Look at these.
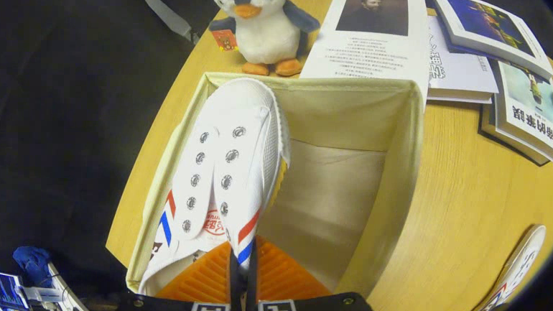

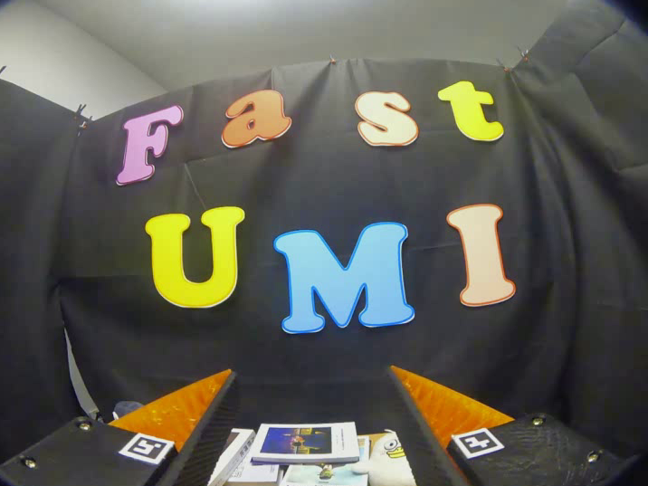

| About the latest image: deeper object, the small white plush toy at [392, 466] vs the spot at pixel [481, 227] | The spot at pixel [481, 227] |
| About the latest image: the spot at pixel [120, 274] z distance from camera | 0.862 m |
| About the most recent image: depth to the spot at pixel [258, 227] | 0.845 m |
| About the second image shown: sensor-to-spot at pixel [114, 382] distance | 0.801 m |
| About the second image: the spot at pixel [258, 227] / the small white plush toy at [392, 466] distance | 0.763 m |
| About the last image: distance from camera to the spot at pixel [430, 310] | 0.759 m |
